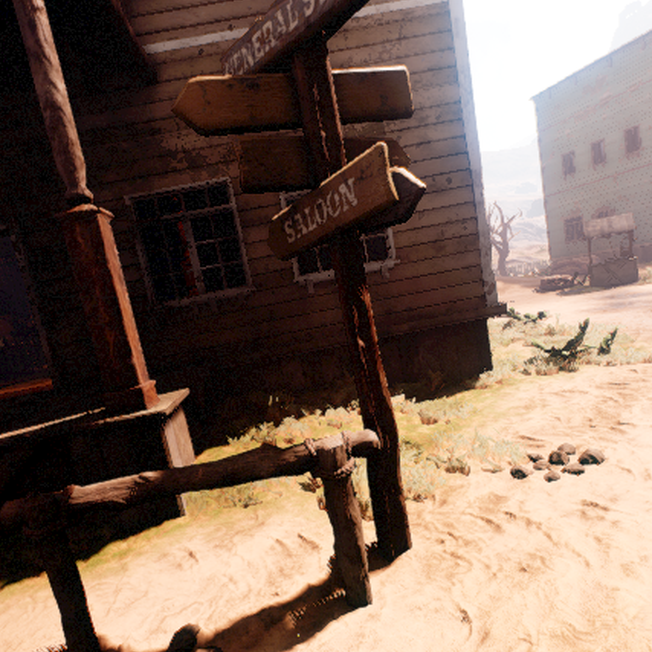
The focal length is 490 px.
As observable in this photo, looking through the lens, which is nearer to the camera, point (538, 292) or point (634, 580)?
point (634, 580)

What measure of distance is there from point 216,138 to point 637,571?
6.38 metres

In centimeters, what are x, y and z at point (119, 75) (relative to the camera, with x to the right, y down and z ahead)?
(-263, -312, 655)

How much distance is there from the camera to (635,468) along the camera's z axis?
11.6ft

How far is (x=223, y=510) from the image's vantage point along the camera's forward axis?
13.2 feet

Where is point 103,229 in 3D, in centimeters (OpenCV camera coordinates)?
(-179, -75, 399)

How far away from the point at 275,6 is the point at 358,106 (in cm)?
63

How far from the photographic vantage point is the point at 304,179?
2783 millimetres

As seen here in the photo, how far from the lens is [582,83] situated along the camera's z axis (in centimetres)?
3004

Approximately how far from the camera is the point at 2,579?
3447mm

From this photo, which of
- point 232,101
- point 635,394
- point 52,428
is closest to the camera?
point 232,101

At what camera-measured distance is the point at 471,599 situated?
2355 millimetres

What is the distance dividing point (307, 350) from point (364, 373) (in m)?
4.05

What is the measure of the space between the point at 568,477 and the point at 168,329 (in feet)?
17.1

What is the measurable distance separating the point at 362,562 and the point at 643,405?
12.4 feet

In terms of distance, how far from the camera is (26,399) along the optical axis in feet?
20.9

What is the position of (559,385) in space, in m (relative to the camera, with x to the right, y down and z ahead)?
(2.89, 0.77, 6.08)

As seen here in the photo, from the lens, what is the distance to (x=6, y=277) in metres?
17.9

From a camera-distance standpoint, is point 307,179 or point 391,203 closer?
point 391,203

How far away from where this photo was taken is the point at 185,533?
12.2ft

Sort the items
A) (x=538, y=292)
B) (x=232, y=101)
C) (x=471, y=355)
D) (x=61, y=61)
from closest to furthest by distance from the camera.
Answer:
(x=232, y=101), (x=61, y=61), (x=471, y=355), (x=538, y=292)

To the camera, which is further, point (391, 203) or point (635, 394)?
point (635, 394)

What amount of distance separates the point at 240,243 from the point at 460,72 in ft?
11.9
